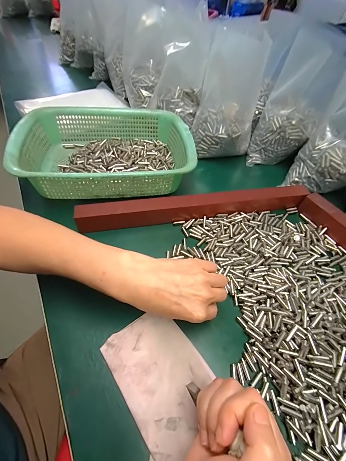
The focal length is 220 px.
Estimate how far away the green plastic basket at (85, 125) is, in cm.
41.0
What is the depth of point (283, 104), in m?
0.399
